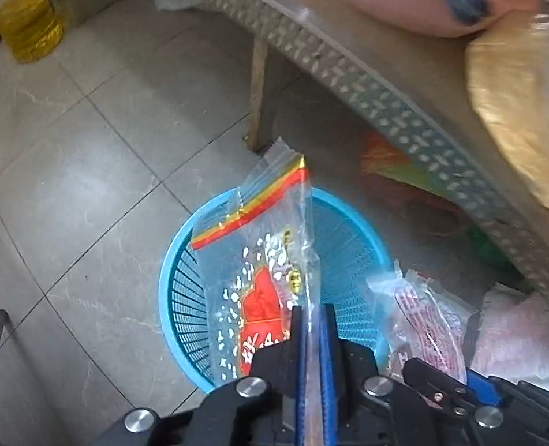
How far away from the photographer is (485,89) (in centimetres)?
25.6

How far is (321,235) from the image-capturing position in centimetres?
44.1

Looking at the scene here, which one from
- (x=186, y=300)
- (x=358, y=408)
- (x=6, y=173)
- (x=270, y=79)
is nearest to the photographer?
(x=358, y=408)

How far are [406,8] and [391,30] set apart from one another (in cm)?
3.6

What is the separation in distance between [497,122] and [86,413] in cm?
68.5

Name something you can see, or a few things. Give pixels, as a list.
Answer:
- red-print wrapper (265, 272)

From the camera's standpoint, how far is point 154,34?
2.426ft

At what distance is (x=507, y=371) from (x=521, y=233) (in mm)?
349

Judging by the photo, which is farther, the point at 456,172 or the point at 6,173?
the point at 6,173

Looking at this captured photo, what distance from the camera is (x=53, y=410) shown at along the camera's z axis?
459mm

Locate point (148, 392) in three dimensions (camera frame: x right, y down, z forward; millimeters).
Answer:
(-205, 265, 493)

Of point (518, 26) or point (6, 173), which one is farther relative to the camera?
point (6, 173)

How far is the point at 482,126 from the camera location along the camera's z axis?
0.875 feet

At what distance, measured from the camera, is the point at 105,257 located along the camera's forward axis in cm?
56.2

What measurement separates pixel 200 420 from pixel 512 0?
340mm

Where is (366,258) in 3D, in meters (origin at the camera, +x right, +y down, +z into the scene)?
(0.107, 0.041, 0.399)

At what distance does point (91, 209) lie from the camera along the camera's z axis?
1.927ft

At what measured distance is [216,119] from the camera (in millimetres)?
671
